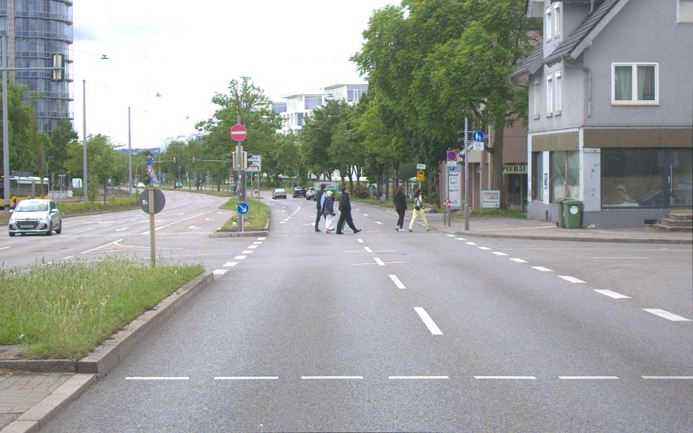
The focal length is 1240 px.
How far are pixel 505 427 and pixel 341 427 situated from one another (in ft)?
3.52

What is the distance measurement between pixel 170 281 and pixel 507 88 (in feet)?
151

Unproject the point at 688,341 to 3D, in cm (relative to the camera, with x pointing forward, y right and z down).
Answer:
(1297, 361, 135)

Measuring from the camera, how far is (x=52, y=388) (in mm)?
9356

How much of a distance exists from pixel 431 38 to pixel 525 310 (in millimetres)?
46439

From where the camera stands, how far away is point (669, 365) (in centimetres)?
1112

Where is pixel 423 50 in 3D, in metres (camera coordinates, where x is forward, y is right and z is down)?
(65.47, 4.20, -8.50)

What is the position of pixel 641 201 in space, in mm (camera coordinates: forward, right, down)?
(44660, 10724, -392)

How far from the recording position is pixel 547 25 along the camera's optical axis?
199 ft

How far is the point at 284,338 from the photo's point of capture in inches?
498

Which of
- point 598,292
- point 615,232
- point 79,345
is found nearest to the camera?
point 79,345

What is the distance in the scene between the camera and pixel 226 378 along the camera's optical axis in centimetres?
1010

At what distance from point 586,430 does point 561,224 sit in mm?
39131

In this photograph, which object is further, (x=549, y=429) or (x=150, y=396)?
(x=150, y=396)

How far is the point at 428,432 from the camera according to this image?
790 centimetres

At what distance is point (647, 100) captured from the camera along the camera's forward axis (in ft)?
143

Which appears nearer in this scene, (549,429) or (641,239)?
(549,429)

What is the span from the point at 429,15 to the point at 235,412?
53560 mm

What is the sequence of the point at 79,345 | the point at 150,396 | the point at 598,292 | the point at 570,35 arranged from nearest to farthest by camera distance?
the point at 150,396 < the point at 79,345 < the point at 598,292 < the point at 570,35

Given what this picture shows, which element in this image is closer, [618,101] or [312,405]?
[312,405]

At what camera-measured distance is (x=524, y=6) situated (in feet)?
195

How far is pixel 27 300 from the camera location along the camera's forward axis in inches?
530

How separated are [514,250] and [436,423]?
79.2 feet
